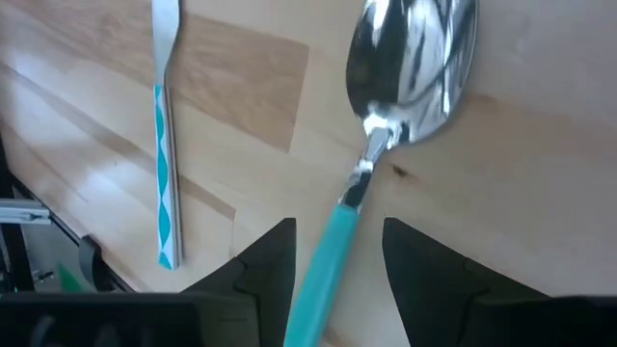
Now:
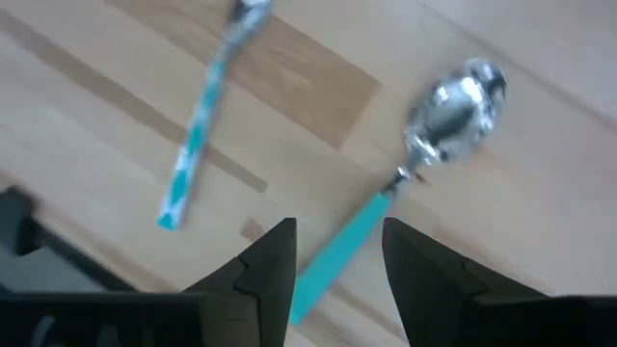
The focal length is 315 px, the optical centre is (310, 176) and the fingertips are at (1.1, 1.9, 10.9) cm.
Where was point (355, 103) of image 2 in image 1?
[288, 86]
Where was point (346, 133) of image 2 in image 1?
[291, 129]
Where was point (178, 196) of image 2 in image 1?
[166, 233]
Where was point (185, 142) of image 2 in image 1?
[156, 175]
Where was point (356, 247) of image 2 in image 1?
[332, 274]
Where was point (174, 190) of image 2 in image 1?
[160, 227]
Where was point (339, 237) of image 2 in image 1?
[315, 264]
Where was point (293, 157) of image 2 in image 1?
[248, 172]
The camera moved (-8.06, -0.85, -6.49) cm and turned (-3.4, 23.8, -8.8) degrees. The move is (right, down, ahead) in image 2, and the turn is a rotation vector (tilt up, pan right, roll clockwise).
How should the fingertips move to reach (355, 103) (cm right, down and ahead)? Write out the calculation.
Same point in image 1: (288, 86)
Lens distortion: small
With the camera's turn undone = (288, 86) rotated by (3.4, -23.8, 8.8) degrees = (161, 40)
Parallax in x = 161 − 355 = -194 px
Pixels from centre = 161 − 310 = -149 px
Depth = (focal length × move right − pixels from centre × move ahead) ÷ parallax = (315 × (-8.06) − (-149) × (-6.49)) ÷ (-194) = (-2538.9 − 967.01) ÷ (-194) = -3505.91 ÷ (-194) = 18.1 cm
Right of the camera = (x − centre x) × depth ÷ focal length = (355 − 310) × 18.1 ÷ 315 = 2.6 cm
Down from the camera = (y − centre y) × depth ÷ focal length = (103 − 176) × 18.1 ÷ 315 = -4.2 cm
Offset = (right, down, depth) − fingertips = (2.6, -4.2, 18.1) − (1.1, 1.9, 10.9) = (1.5, -6.1, 7.2) cm
Between the fingers? no
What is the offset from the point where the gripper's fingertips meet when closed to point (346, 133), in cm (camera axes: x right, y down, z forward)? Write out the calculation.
Same point in image 1: (291, 129)
Lens distortion: small
With the camera's turn undone = (291, 129) rotated by (3.4, -23.8, 8.8) degrees = (158, 89)
Parallax in x = 158 − 346 = -188 px
Pixels from centre = 158 − 310 = -152 px
Depth = (focal length × move right − pixels from centre × move ahead) ÷ parallax = (315 × (-8.06) − (-152) × (-6.49)) ÷ (-188) = (-2538.9 − 986.48) ÷ (-188) = -3525.38 ÷ (-188) = 18.8 cm
Right of the camera = (x − centre x) × depth ÷ focal length = (346 − 310) × 18.8 ÷ 315 = 2.1 cm
Down from the camera = (y − centre y) × depth ÷ focal length = (133 − 176) × 18.8 ÷ 315 = -2.6 cm
Offset = (right, down, depth) − fingertips = (2.1, -2.6, 18.8) − (1.1, 1.9, 10.9) = (1.0, -4.5, 7.9) cm
Between the fingers? no
